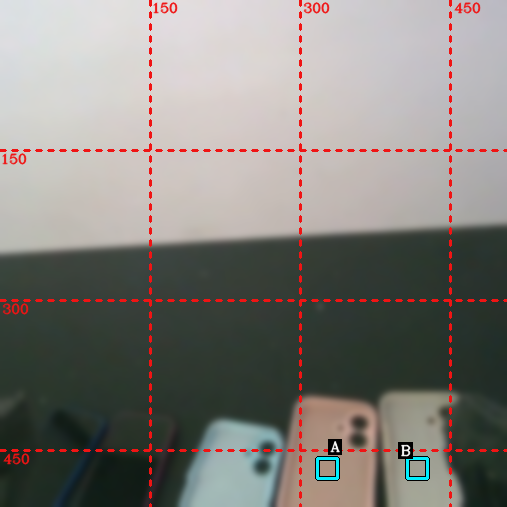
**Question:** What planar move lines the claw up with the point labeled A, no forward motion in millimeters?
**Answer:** Correction is 80 mm right and 250 mm down.

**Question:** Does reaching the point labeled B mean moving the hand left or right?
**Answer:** Right.

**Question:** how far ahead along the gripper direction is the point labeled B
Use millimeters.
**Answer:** Approx. 183 mm.

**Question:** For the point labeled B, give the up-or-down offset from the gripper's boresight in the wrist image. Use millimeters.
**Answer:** That's 236 mm down, gripper frame.

